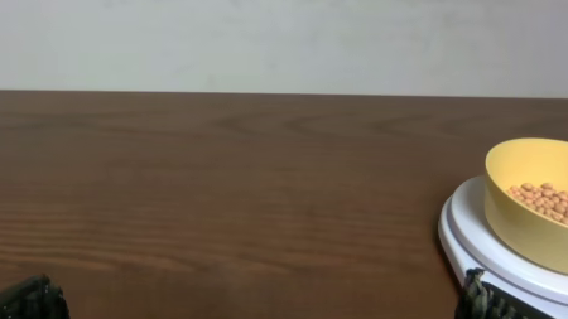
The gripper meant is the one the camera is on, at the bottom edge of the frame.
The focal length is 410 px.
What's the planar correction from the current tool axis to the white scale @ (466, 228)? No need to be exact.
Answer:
The alignment correction needed for the white scale @ (466, 228) in gripper coordinates is 15 centimetres right and 10 centimetres down.
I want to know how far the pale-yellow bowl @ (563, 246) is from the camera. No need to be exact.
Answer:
Its depth is about 25 centimetres.
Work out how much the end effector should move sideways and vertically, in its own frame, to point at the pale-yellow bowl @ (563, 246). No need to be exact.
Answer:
Move the gripper 19 centimetres right and 9 centimetres down.
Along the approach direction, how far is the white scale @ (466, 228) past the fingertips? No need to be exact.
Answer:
17 centimetres in the pointing direction.
